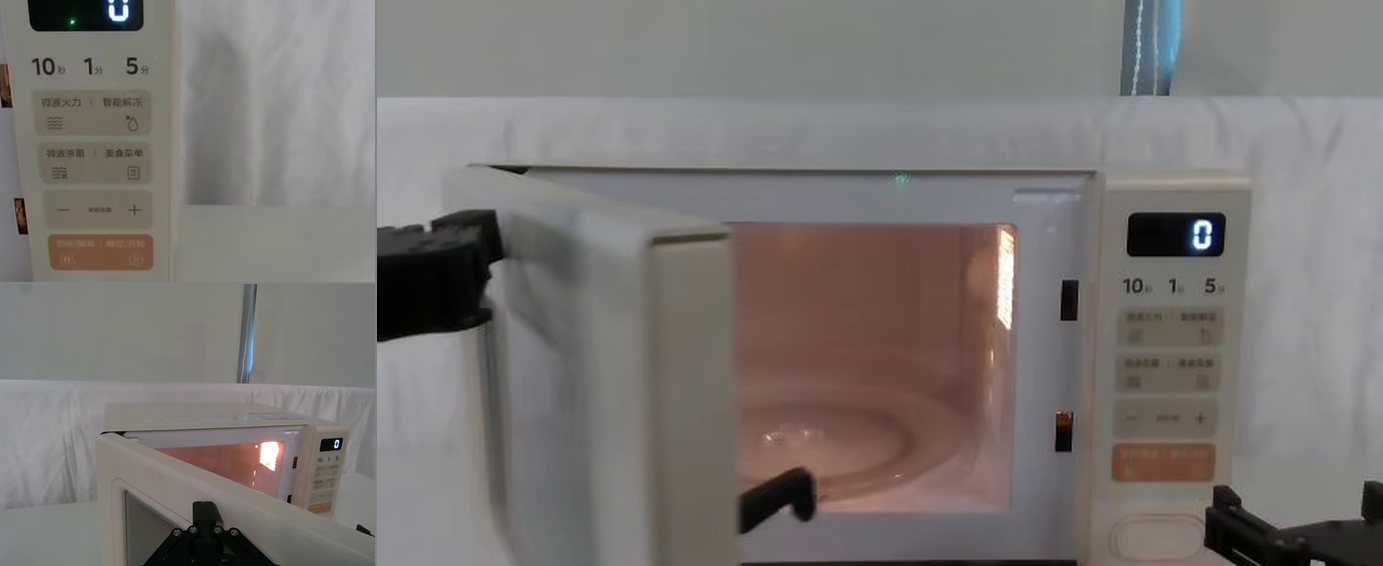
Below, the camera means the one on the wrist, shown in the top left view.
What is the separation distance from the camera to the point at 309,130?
1.933 feet

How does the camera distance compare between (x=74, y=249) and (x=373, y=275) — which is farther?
(x=373, y=275)

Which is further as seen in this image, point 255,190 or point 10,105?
point 255,190

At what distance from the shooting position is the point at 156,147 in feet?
0.72

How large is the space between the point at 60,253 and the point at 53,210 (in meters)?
0.03

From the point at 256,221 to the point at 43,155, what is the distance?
310 millimetres

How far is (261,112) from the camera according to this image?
1.912 feet

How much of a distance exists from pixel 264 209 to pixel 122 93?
33.5cm

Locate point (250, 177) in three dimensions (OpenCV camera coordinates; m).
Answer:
(0.089, 0.052, 0.608)

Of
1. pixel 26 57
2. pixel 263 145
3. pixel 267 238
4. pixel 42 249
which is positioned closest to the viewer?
pixel 26 57

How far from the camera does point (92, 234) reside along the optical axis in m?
0.23

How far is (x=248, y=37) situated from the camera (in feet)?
1.82

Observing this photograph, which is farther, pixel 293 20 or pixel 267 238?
pixel 293 20

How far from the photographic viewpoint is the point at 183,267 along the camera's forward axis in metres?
0.38

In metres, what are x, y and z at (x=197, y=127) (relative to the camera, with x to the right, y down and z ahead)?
(0.013, -0.017, 0.589)

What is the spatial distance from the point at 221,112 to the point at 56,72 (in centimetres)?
39.2

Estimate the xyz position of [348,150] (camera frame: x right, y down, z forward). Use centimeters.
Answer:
(21.9, 1.4, 59.5)

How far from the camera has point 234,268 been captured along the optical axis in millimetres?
384

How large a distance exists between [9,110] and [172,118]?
0.269 feet

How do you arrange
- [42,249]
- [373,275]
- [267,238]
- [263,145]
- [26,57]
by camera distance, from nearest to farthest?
[26,57] → [42,249] → [373,275] → [267,238] → [263,145]

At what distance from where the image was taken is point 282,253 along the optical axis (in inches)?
16.29

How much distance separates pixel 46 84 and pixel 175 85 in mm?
64

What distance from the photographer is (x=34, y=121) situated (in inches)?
8.37
